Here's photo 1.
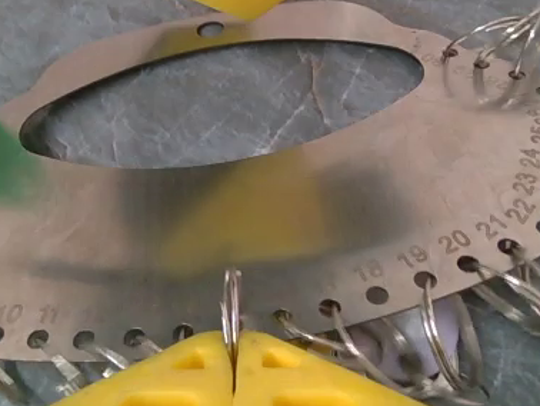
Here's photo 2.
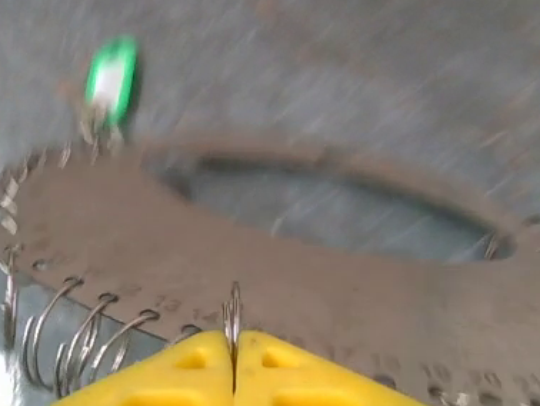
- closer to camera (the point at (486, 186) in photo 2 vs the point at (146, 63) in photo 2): the point at (486, 186) in photo 2
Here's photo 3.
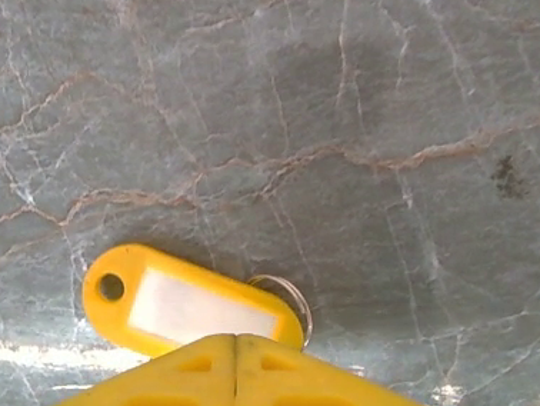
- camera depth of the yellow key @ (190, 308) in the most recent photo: 12.0 cm
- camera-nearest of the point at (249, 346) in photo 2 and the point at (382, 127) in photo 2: the point at (249, 346) in photo 2
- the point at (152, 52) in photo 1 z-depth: 17.7 cm
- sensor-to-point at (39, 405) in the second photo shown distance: 16.5 cm
